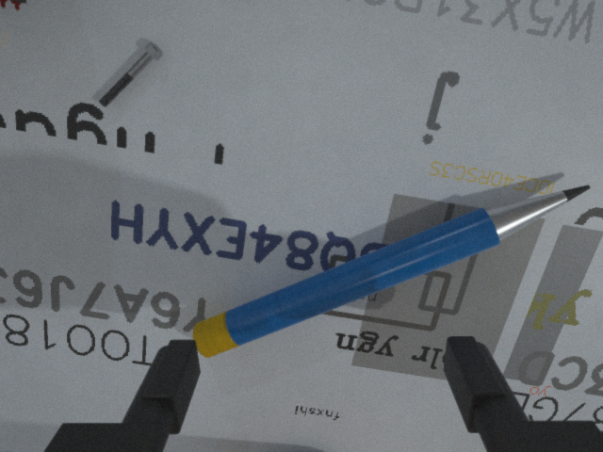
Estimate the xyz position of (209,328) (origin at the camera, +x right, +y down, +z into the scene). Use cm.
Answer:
(-3.4, 3.8, 16.4)

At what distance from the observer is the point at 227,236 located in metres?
0.163

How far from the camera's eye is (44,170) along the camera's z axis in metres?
0.156

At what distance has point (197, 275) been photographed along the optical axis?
169mm

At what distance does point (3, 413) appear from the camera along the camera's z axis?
0.196 metres

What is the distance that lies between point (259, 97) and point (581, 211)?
12.0 cm

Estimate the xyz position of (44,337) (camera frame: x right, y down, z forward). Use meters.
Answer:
(-0.106, 0.046, 0.181)

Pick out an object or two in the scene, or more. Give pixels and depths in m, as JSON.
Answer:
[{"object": "marker", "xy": [373, 272], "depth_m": 0.152}, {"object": "bolt", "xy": [132, 72], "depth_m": 0.140}]

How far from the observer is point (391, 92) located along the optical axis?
0.473 feet

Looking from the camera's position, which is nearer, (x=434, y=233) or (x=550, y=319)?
(x=434, y=233)

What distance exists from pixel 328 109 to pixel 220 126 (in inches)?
1.46

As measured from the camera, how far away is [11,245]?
167 millimetres

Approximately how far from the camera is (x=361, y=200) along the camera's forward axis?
0.516ft

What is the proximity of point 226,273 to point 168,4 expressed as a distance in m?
0.094

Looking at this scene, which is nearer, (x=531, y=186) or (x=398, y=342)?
(x=531, y=186)

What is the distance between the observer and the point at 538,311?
171 millimetres

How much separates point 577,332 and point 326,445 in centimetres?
11.6
